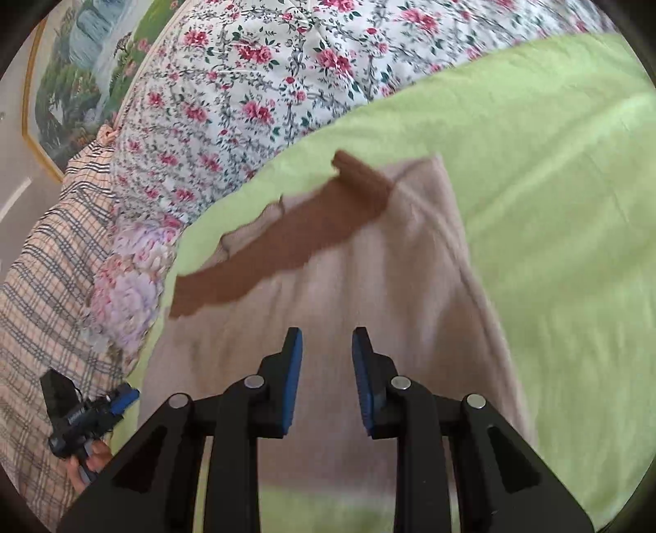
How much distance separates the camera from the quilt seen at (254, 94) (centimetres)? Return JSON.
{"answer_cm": 30.9}
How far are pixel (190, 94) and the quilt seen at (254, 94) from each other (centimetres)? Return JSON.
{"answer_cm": 11.7}
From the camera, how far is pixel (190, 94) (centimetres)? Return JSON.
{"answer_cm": 29.6}
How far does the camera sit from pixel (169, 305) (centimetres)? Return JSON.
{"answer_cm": 47.6}
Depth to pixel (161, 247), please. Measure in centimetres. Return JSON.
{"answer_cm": 56.2}
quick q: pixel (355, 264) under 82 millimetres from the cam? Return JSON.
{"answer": false}
